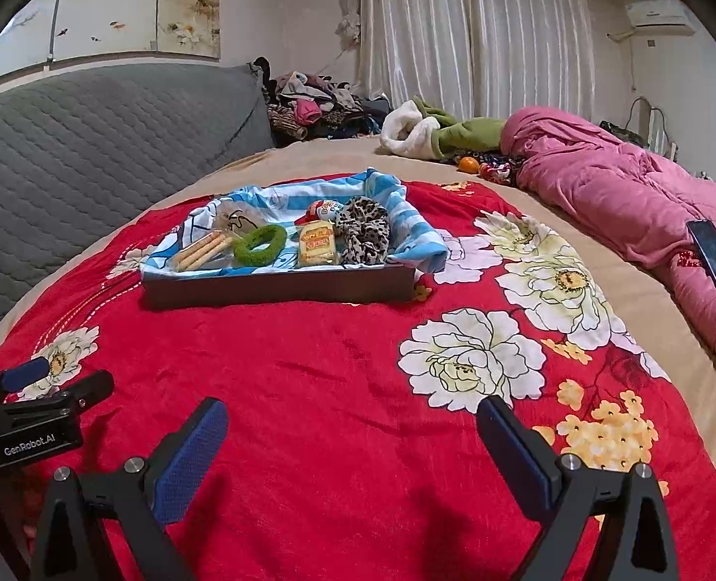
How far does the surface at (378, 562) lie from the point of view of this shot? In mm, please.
93 mm.
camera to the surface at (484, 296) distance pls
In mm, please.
262 mm.
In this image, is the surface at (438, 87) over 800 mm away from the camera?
Yes.
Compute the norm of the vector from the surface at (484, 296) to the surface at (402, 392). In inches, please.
5.1 in.
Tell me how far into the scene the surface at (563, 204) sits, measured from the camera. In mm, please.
506 mm.
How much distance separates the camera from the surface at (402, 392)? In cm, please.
18.8 cm.
